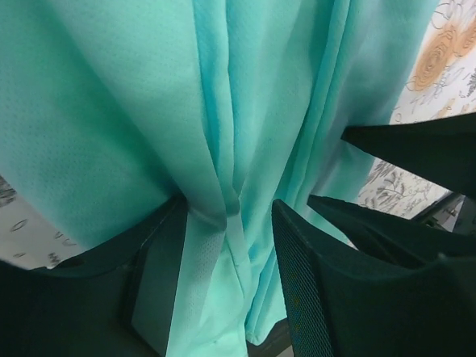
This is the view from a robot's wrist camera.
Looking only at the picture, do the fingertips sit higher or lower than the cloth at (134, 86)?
Lower

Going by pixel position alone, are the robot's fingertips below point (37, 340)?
No

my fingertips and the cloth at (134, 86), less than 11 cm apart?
Yes

